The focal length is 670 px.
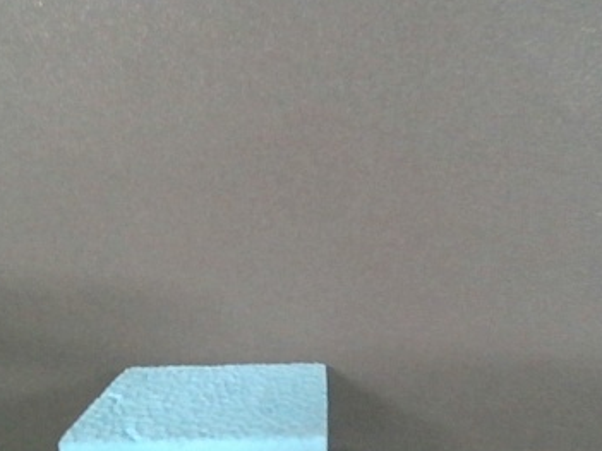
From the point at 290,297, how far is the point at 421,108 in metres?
0.063

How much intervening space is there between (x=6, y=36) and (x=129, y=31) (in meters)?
0.034

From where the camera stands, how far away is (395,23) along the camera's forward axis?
0.185 meters

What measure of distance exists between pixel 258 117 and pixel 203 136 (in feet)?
0.053

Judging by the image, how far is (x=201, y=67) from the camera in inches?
7.30

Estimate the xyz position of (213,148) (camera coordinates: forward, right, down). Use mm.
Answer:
(186, -24, -21)

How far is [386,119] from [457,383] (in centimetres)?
7.8

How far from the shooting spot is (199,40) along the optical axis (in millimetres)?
185

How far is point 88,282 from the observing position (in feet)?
0.615

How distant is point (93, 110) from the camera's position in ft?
0.609

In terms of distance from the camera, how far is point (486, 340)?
0.189 metres

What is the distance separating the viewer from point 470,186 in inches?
7.37

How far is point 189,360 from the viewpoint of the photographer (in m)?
0.189

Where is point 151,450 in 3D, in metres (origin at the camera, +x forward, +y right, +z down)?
(0.131, -0.030, 0.046)

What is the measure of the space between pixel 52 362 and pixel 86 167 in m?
0.057

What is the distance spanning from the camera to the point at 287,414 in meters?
0.145

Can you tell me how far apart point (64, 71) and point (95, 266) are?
0.055 metres

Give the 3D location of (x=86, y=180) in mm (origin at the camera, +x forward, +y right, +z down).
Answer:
(186, -60, -12)
